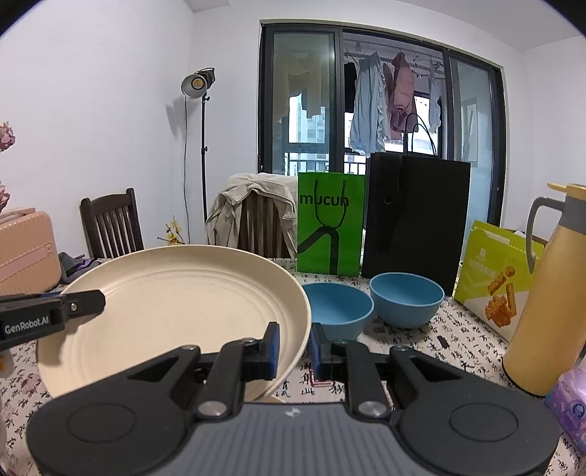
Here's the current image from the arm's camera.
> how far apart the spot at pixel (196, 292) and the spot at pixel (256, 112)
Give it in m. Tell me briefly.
I get 2.11 meters.
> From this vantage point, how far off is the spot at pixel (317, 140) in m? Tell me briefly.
About 2.17 meters from the camera.
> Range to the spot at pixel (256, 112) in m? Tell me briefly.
Close to 1.91 meters.
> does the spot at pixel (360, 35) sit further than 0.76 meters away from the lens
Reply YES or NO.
YES
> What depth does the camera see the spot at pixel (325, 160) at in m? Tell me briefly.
2.24 meters from the camera.
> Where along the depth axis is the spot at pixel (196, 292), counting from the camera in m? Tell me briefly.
It's roughly 0.21 meters from the lens.
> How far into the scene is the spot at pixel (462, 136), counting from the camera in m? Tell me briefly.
It's roughly 2.13 meters from the lens.
